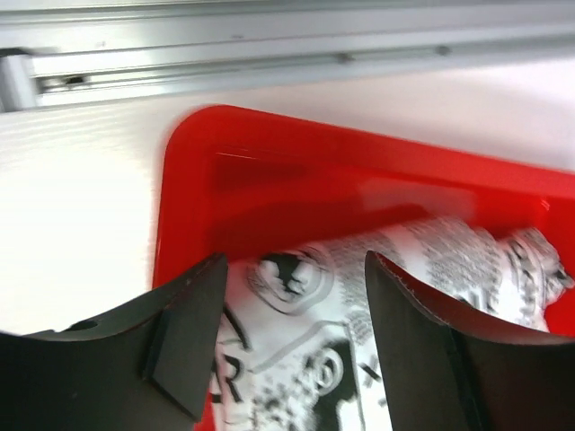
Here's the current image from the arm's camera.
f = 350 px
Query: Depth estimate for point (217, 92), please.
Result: Approximately 19.2 centimetres
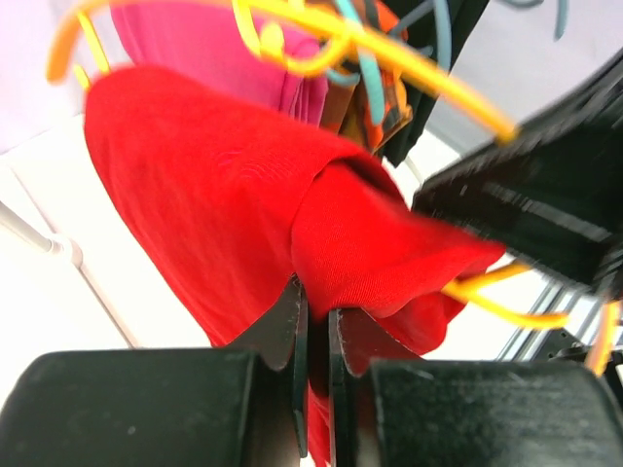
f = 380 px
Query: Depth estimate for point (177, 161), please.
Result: Approximately 16.7 centimetres
